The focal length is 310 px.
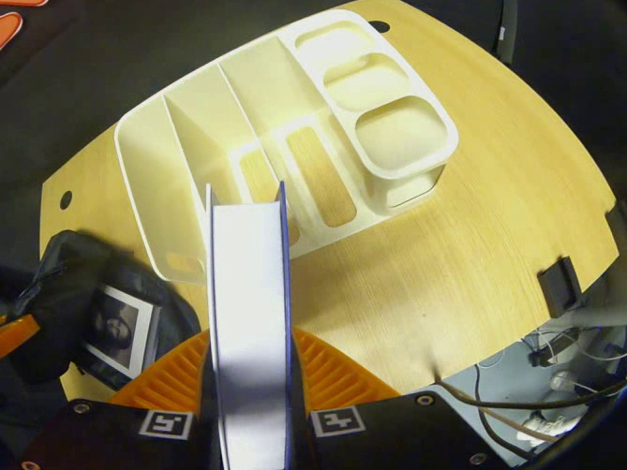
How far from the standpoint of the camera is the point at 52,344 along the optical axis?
0.266 m

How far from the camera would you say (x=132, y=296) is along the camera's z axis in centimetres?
39.0

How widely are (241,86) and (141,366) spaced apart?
0.469m

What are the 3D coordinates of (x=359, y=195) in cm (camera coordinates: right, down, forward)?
(6.1, -5.7, 38.4)

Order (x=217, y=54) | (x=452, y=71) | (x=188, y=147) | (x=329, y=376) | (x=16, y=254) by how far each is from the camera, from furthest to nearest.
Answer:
(x=16, y=254), (x=217, y=54), (x=452, y=71), (x=188, y=147), (x=329, y=376)

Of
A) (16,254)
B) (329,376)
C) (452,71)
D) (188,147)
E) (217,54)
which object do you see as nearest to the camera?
(329,376)

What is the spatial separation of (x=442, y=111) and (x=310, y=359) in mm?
247

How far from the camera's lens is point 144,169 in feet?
1.118

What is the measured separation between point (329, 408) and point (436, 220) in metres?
0.326

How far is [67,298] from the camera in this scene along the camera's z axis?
1.021 feet

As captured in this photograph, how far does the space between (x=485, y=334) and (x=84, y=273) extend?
1.858ft

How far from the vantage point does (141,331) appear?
36.9 cm

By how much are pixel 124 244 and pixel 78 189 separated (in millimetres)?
267

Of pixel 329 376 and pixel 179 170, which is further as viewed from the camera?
pixel 179 170

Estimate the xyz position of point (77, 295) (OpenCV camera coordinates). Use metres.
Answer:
(-0.336, 0.111, 0.334)

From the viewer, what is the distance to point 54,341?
272mm

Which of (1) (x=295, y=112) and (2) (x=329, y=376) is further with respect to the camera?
(1) (x=295, y=112)

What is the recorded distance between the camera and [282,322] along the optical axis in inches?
5.05

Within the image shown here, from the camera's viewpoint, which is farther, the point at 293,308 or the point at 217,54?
the point at 217,54

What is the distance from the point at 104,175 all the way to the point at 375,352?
640mm

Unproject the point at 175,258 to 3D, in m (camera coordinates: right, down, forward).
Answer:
(-0.163, 0.035, 0.333)

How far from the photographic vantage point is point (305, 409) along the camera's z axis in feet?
0.270

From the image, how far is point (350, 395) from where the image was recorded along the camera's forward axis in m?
0.090
